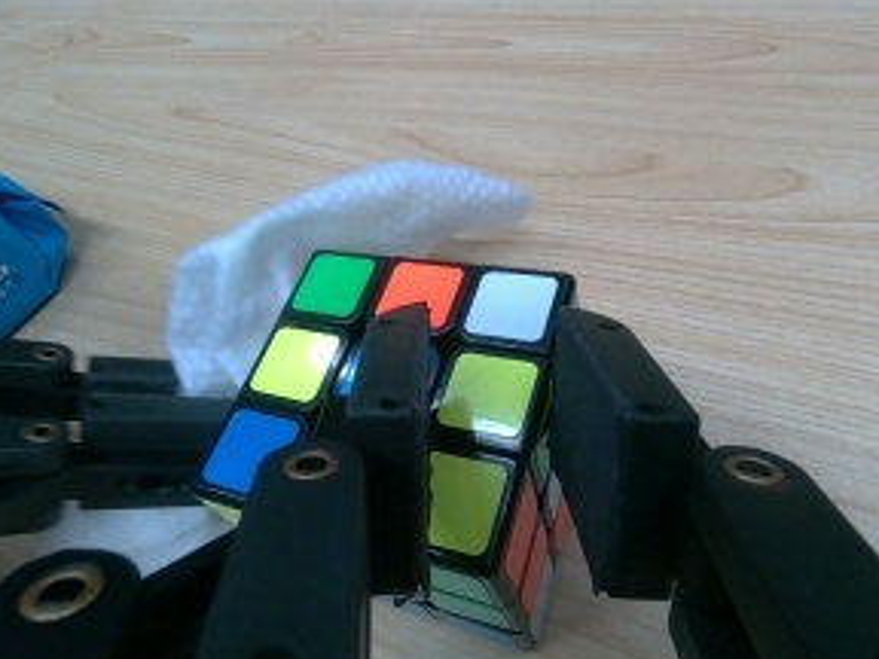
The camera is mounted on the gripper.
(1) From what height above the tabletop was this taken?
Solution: About 15 cm.
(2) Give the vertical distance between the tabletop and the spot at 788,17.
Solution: About 0 cm.
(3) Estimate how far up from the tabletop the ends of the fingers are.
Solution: About 6 cm.
